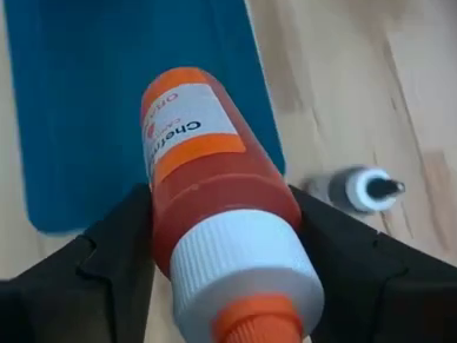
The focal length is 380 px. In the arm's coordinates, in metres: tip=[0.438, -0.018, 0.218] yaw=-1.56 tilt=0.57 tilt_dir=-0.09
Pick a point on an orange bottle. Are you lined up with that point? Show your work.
Orange bottle: pixel (209, 184)
Going straight down, the gripper lands at: (217, 197)
Offset right in the picture ≈ -0.006 m
Offset up in the picture ≈ 0.002 m
Picture right, in the arm's axes = (cos(yaw), sin(yaw)) = (cos(-1.56), sin(-1.56)) = (0.011, -1.000)
Picture up, in the arm's axes = (-sin(yaw), cos(yaw)) = (1.000, 0.011)
Move = offset right × picture right + offset up × picture up = -0.006 × (0.011, -1.000) + 0.002 × (1.000, 0.011) = (0.002, 0.006) m
Goal = tip + move = (0.438, -0.018) + (0.002, 0.006) = (0.440, -0.012) m
Distance to move = √(0.002² + 0.006²) = 0.006 m
Lined up (within 0.02 m)? 0.006 < 0.02, so yes
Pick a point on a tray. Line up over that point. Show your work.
Tray: pixel (120, 37)
Going straight down, the gripper lands at: (217, 197)
Offset right in the picture ≈ -0.053 m
Offset up in the picture ≈ 0.158 m
Picture right, in the arm's axes = (cos(yaw), sin(yaw)) = (cos(-1.56), sin(-1.56)) = (0.011, -1.000)
Picture up, in the arm's axes = (-sin(yaw), cos(yaw)) = (1.000, 0.011)
Move = offset right × picture right + offset up × picture up = -0.053 × (0.011, -1.000) + 0.158 × (1.000, 0.011) = (0.157, 0.055) m
Goal = tip + move = (0.438, -0.018) + (0.157, 0.055) = (0.595, 0.037) m
Distance to move = √(0.157² + 0.055²) = 0.166 m
Lined up before moving (within 0.02 m)? 0.166 ≥ 0.02, so no
